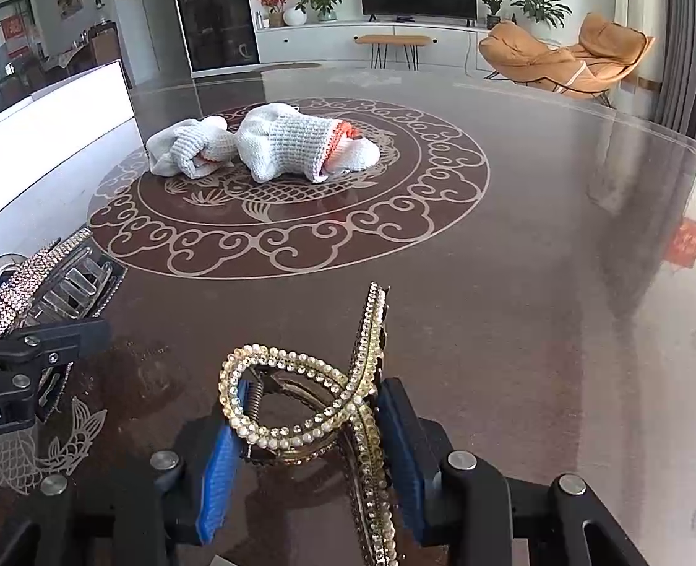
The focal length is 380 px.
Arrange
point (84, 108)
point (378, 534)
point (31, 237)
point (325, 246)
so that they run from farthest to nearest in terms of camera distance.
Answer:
point (84, 108) > point (31, 237) > point (325, 246) > point (378, 534)

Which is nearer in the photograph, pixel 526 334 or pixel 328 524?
pixel 328 524

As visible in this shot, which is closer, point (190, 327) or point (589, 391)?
point (589, 391)

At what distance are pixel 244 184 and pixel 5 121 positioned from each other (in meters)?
0.34

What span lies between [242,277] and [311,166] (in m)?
0.10

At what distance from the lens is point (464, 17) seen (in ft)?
7.04

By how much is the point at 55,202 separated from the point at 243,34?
3.15m

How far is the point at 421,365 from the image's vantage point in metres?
0.15

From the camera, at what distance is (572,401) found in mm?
133

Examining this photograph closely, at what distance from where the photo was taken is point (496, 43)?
1.52 metres

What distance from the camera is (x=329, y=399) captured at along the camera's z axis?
0.11 metres

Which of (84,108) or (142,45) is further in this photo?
(142,45)

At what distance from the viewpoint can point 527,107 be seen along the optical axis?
0.40m

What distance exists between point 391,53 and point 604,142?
8.224ft

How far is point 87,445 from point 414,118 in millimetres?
374

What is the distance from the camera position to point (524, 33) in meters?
1.55

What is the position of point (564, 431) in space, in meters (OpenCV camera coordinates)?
(0.086, 0.057, 0.124)

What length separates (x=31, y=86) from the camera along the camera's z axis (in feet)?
9.48

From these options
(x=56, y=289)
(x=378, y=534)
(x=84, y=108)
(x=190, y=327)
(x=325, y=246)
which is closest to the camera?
(x=378, y=534)

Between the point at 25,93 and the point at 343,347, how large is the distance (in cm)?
539.0

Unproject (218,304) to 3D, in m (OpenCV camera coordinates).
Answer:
(-0.064, 0.011, 0.183)

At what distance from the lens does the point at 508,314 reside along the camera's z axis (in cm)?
16.8

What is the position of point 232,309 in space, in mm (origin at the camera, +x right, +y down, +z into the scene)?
(-56, 13, 179)
